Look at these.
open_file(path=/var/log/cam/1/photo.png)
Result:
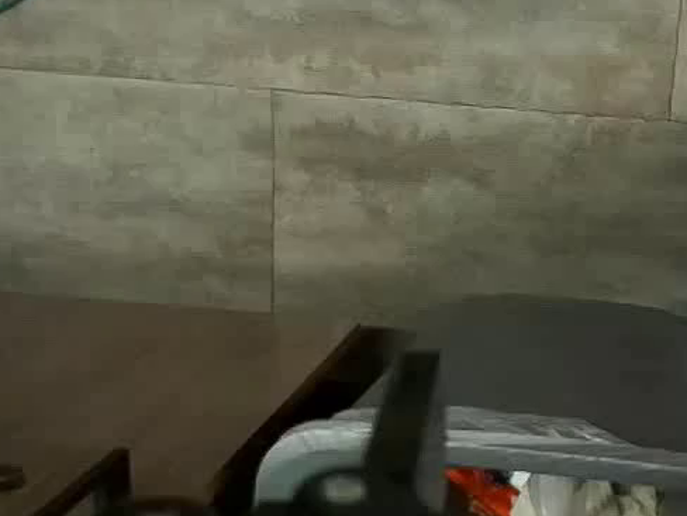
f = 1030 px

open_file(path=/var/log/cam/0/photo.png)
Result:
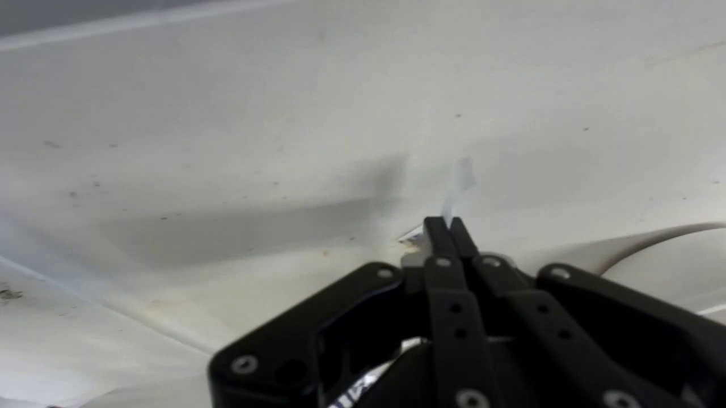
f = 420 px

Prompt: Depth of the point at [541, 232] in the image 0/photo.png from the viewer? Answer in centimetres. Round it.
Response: Roughly 23 centimeters.

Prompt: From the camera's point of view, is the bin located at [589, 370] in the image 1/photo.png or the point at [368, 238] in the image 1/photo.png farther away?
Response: The point at [368, 238] in the image 1/photo.png.

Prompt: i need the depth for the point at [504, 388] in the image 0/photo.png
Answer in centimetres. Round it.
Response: Roughly 8 centimeters.

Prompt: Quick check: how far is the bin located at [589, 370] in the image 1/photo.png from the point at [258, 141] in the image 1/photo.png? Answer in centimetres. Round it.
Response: Roughly 50 centimeters.

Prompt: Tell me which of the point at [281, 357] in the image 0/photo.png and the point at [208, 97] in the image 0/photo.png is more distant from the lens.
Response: The point at [208, 97] in the image 0/photo.png.

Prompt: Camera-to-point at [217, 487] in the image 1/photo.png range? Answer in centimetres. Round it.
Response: Roughly 85 centimeters.

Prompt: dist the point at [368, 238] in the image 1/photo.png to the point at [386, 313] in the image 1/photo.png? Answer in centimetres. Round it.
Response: Roughly 9 centimeters.

